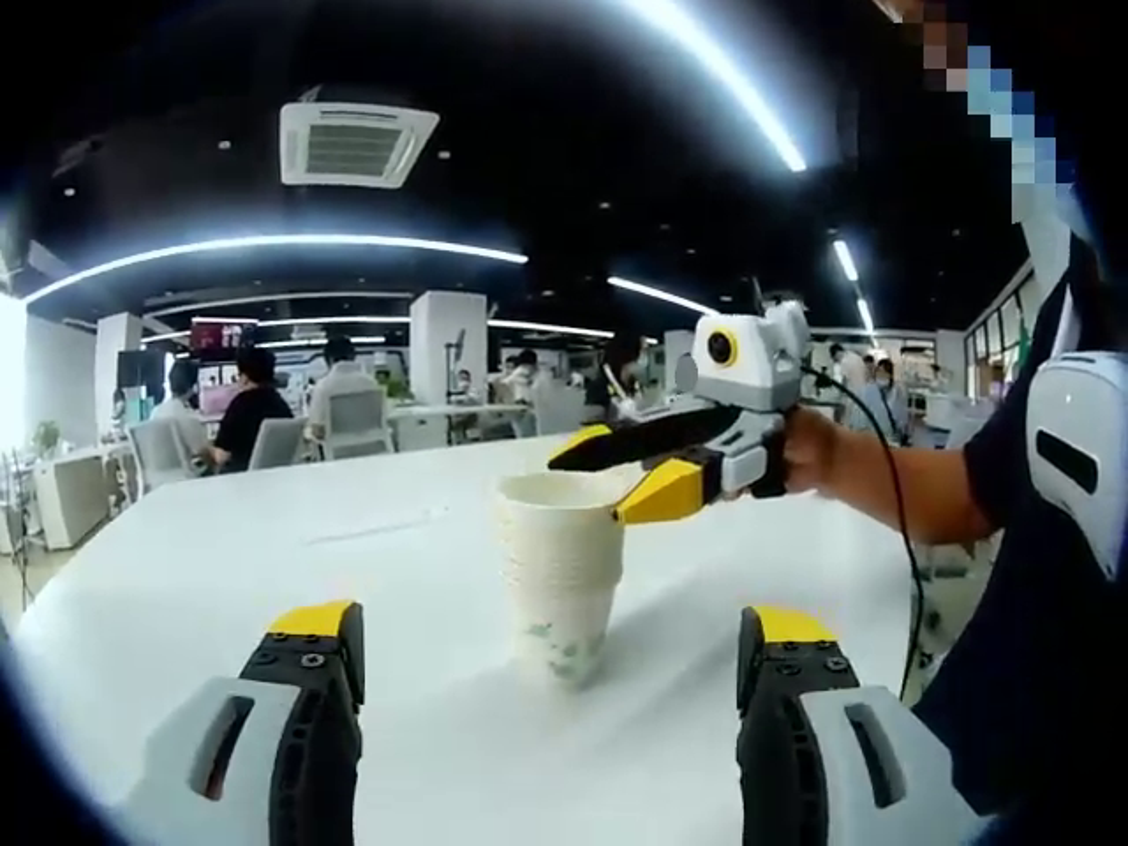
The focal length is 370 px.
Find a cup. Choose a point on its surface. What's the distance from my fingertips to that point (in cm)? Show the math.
Where the fingertips would meet: at (551, 585), depth ≈ 12.4 cm
Cup: at (561, 533), depth ≈ 17.4 cm
Forward = object depth − fingertip depth = 17.4 − 12.4 = 5.0 cm
Right of the fingertips ≈ 0.4 cm
Down from the fingertips ≈ -0.7 cm
Straight-line distance = √(forward² + right² + down²) = √(5.0² + 0.4² + (-0.7)²) = 5.1 cm
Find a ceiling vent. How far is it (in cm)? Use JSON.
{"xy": [385, 141], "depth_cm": 156.1}
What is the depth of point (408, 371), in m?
6.194
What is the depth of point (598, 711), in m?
0.184
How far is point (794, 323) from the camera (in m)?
0.210
